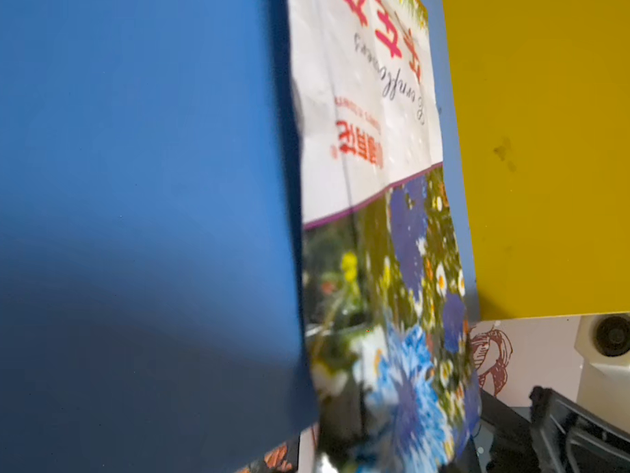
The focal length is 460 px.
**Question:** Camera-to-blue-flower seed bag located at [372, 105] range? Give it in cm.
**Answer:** Around 10.7 centimeters.

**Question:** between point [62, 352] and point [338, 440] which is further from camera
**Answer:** Point [338, 440].

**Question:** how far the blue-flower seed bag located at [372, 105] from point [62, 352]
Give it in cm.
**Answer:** Around 8.1 centimeters.

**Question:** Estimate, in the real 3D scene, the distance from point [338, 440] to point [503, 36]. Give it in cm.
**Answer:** Around 20.9 centimeters.

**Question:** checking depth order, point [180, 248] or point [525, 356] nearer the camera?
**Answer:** Point [180, 248].

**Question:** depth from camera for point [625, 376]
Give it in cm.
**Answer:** Around 21.1 centimeters.

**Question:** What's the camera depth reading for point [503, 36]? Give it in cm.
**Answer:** Around 22.0 centimeters.

